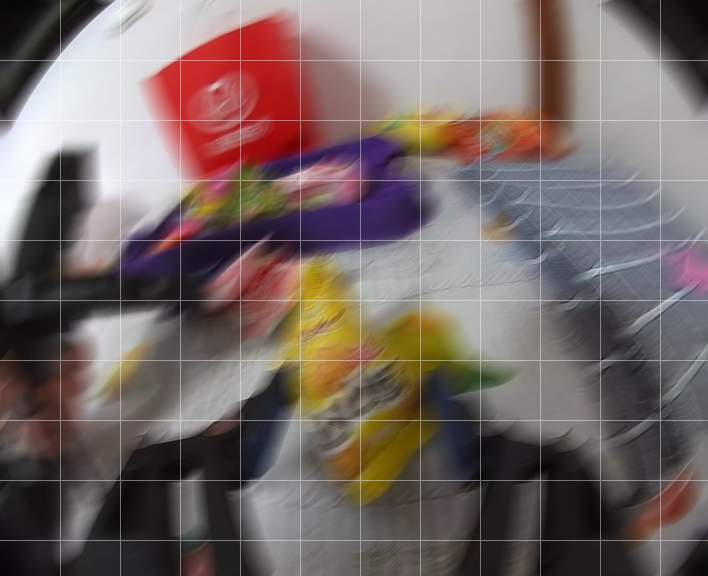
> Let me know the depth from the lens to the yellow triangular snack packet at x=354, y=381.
The camera is 9.1 cm from the yellow triangular snack packet at x=354, y=381.
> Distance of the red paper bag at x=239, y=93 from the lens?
28.4 cm from the camera.
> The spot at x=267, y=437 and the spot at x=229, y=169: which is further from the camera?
The spot at x=229, y=169 is further.
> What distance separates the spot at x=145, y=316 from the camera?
The depth is 21.6 cm.
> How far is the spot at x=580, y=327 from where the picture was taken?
11.9 cm.
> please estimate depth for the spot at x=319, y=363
It's roughly 9.4 cm from the lens.
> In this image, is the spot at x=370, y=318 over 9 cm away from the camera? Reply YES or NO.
YES
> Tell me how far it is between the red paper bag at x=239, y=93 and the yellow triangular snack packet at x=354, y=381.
approx 42.3 cm
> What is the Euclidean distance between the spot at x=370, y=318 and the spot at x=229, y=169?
It's about 29.0 cm.
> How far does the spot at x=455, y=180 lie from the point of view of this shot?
Approximately 27.9 cm.
